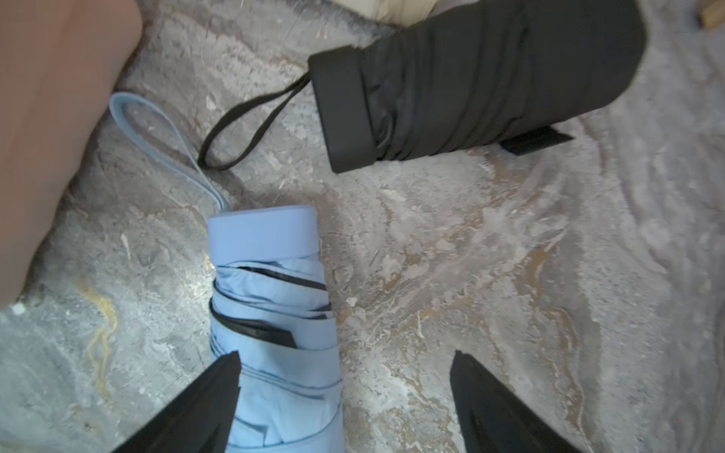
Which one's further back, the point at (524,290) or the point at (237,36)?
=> point at (524,290)
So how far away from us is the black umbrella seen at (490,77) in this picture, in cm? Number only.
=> 11.8
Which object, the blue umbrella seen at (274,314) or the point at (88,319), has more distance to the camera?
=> point at (88,319)
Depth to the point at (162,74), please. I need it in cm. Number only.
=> 13.6
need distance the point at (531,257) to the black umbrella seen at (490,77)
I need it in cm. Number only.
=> 10.7
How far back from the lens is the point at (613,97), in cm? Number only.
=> 13.2
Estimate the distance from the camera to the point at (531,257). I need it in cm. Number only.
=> 16.2
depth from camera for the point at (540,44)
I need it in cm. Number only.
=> 11.8
